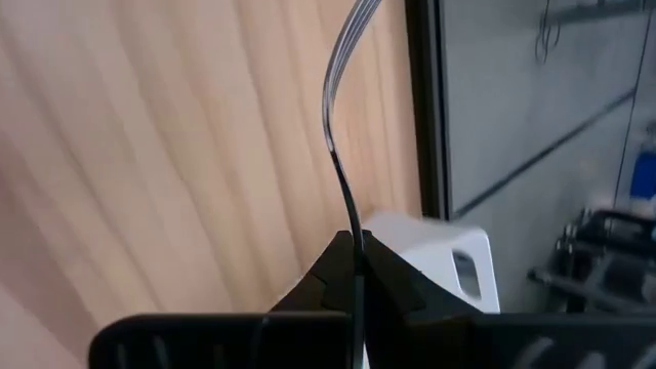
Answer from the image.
How far does the camera sit from pixel (558, 72)? Measure in feet.
Answer: Around 7.7 feet.
Which is closer to the camera if you compare pixel (547, 139) and pixel (424, 192)?
Answer: Pixel (424, 192).
Could you check which is nearer to the camera, pixel (642, 132) or pixel (245, 45)?
Answer: Pixel (245, 45).
distance camera pixel (588, 120)
Measure in feet.
Answer: Around 9.6 feet.
Give me the range from the camera to pixel (462, 158). Measure in feet.
Answer: Around 6.1 feet.
